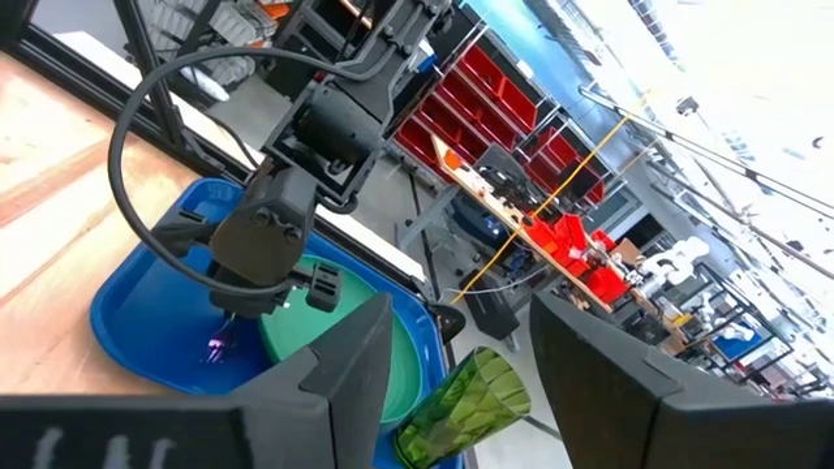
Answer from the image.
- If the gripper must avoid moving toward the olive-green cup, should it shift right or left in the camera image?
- left
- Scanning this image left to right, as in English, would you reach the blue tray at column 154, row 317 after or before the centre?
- before
